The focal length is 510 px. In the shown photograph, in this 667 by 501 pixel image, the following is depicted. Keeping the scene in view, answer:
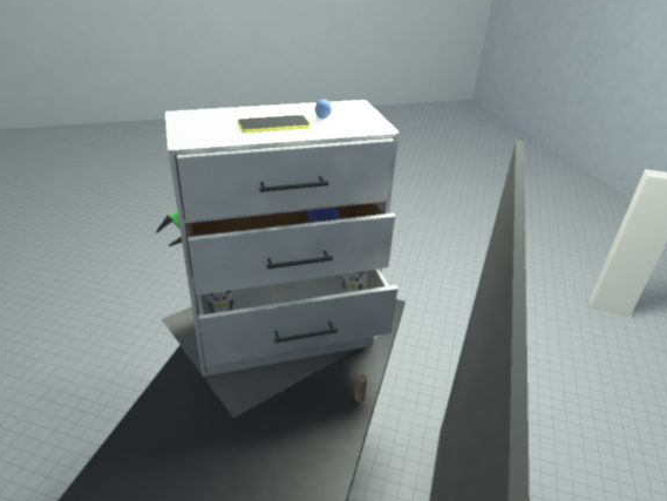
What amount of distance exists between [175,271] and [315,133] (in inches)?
73.32

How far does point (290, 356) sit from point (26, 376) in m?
1.378

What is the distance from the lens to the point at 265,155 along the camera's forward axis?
3.455ft

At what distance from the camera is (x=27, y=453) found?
1815mm

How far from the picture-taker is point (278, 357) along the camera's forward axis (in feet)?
4.579

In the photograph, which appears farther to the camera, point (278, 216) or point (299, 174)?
point (278, 216)

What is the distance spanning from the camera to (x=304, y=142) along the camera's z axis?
107.5 cm

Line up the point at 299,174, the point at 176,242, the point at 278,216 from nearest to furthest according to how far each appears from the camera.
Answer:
1. the point at 299,174
2. the point at 278,216
3. the point at 176,242

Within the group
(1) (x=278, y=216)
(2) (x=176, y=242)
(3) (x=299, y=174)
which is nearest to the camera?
(3) (x=299, y=174)

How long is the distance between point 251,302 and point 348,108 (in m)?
0.565

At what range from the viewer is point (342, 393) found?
1344 millimetres

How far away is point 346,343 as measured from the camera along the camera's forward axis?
4.732 feet

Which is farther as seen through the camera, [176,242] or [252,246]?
[176,242]

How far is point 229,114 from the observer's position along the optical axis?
1.180 meters

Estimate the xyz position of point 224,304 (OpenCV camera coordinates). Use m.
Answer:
(-0.271, 0.134, 1.255)

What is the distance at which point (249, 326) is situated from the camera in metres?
1.143

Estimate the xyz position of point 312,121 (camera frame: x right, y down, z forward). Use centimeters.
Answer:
(-4.9, -29.6, 116.4)

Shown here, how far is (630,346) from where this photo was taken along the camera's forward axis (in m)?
2.416

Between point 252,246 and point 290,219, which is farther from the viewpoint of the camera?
point 290,219

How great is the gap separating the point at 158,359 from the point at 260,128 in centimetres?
147.4

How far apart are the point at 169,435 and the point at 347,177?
2.452 feet

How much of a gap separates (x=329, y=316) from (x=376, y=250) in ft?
0.629

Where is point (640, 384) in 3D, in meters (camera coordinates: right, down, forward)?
(1.335, 0.581, 2.225)
